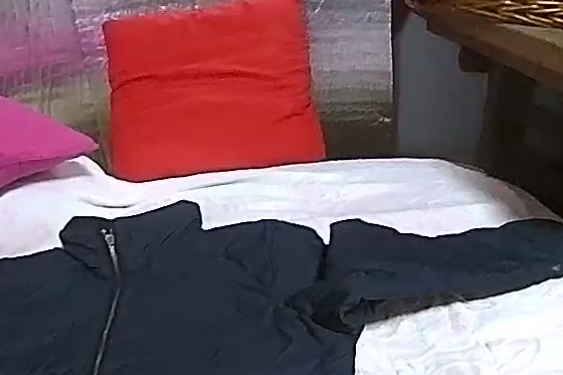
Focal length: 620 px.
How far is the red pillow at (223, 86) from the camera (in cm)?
124.3
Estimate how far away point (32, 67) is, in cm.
131.1
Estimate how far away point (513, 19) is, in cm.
86.4
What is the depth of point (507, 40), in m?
0.855
